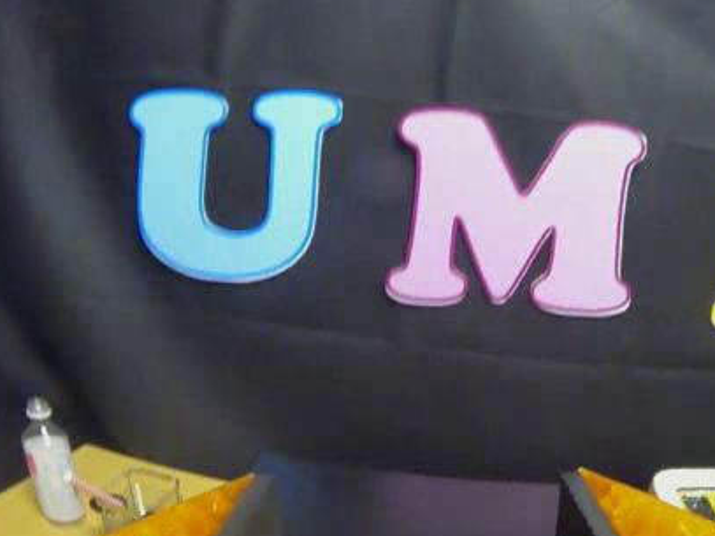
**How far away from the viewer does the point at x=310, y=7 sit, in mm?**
779 mm

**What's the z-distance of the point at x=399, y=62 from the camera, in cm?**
77 cm

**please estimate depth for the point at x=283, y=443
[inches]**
33 in

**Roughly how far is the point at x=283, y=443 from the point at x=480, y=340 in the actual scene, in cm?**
35 cm

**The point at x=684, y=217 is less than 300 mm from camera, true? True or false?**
false

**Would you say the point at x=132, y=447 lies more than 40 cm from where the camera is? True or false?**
true

